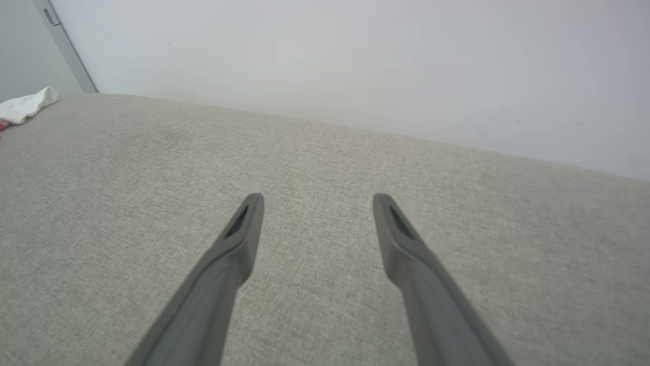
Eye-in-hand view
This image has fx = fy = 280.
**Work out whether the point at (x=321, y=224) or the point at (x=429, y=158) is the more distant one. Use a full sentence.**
In this photo, of the point at (x=321, y=224) and the point at (x=429, y=158), the more distant one is the point at (x=429, y=158).

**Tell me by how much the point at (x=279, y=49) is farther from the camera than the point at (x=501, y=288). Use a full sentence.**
Depth-wise, the point at (x=279, y=49) exceeds the point at (x=501, y=288) by 30.8 cm.

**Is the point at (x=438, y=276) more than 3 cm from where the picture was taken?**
yes

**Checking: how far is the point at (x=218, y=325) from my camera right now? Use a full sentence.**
The camera sees the point at (x=218, y=325) at a depth of 6.6 cm.

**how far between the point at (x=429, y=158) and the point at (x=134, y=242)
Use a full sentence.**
From the point at (x=429, y=158) to the point at (x=134, y=242) it is 24.6 cm.

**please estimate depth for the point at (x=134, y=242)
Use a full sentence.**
Seen from the camera, the point at (x=134, y=242) lies at a depth of 17.4 cm.

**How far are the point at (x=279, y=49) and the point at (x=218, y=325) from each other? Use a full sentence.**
The segment joining the point at (x=279, y=49) and the point at (x=218, y=325) has a length of 47.1 cm.

